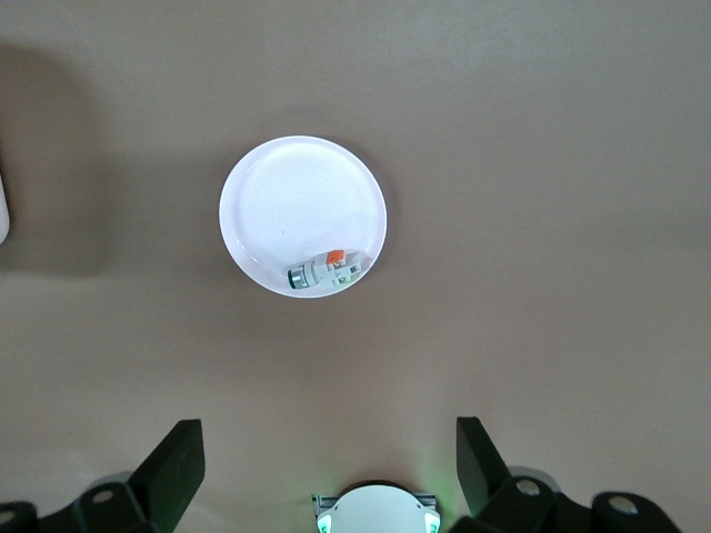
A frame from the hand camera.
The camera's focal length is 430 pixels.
What lateral and vertical jog brings the TCP onto the line toward the plate at (300, 199) (centimeters)? A rough figure will do. Return JSON. Positive means left and up.
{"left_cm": 5, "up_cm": 10}
What is the projected distance from the fingertips to the plate at (300, 199) along the approach direction (centimeters)? A rough figure will do. Return JSON.
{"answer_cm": 32}
